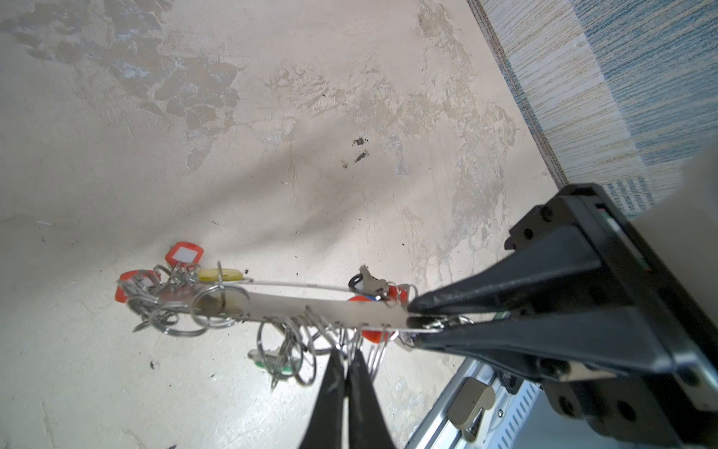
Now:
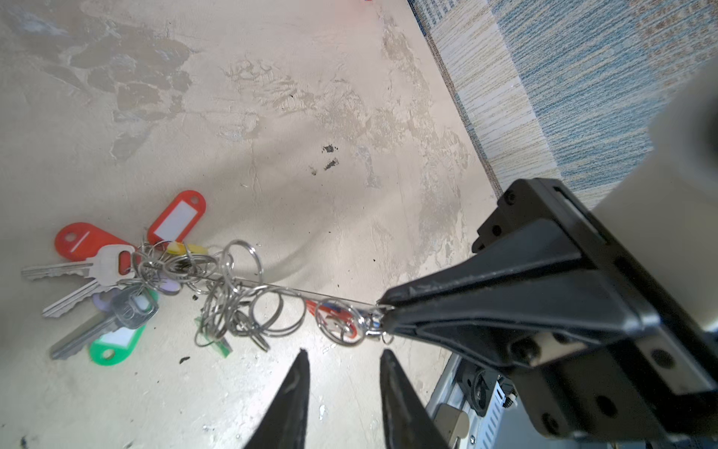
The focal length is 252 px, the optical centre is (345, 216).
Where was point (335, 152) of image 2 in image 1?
[365, 144]
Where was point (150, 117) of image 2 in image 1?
[210, 132]
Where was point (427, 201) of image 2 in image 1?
[463, 184]
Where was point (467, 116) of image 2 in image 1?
[519, 84]
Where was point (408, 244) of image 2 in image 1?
[439, 229]
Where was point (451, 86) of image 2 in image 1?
[501, 53]
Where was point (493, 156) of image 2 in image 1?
[550, 127]
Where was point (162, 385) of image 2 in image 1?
[231, 337]
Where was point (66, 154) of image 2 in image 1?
[157, 169]
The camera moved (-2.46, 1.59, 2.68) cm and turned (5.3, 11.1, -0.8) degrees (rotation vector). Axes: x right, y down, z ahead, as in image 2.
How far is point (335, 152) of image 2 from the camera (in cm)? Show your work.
Same point in image 1: (365, 144)
Lens distortion: small
Without the rotation = (365, 144) rotated by (-5.3, -11.1, 0.8) degrees = (317, 168)
Shift in x = 317 − 335 = -18 px
Pixels from centre = 317 − 345 = -28 px
Depth = (focal length × move right − pixels from centre × move ahead) / shift = (252 × (-2.46) − (-28) × 2.68) / (-18) = (-619.92 − (-75.04)) / (-18) = -544.88 / (-18) = 30.3 cm
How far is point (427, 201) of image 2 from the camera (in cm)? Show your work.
Same point in image 1: (463, 184)
Lens distortion: small
Without the rotation = (463, 184) rotated by (-5.3, -11.1, 0.8) degrees = (407, 210)
Shift in x = 407 − 427 = -20 px
Pixels from centre = 407 − 345 = 62 px
Depth = (focal length × move right − pixels from centre × move ahead) / shift = (252 × (-2.46) − 62 × 2.68) / (-20) = (-619.92 − 166.16) / (-20) = -786.08 / (-20) = 39.3 cm
